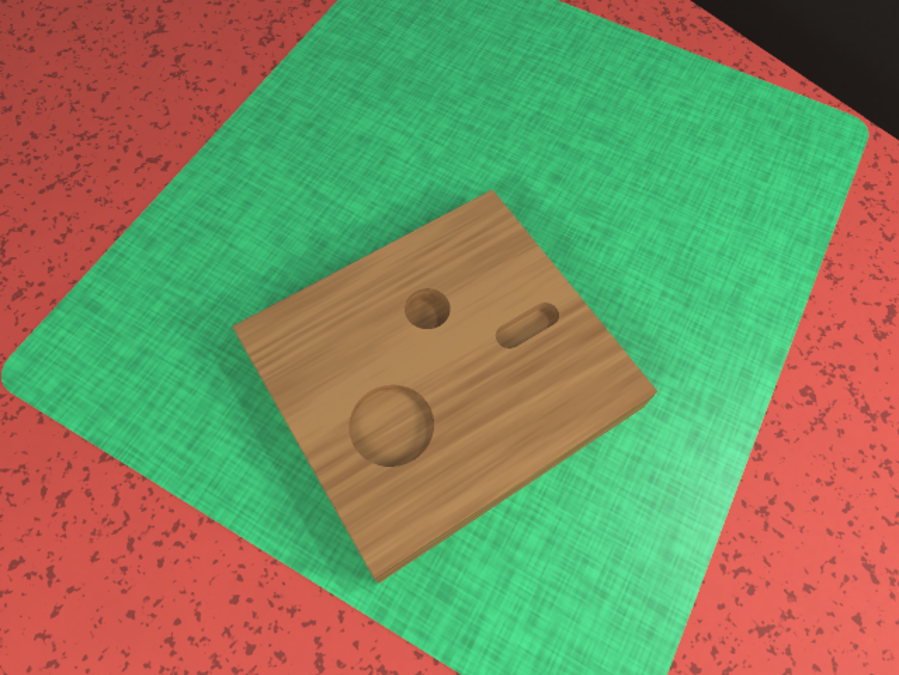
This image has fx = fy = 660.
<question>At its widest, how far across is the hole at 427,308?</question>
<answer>0.9 in.</answer>
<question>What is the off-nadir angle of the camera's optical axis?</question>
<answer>25 deg.</answer>
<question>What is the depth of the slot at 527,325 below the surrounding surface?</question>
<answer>0.3 in.</answer>
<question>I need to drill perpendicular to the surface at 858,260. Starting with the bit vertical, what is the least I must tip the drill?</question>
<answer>0 deg.</answer>
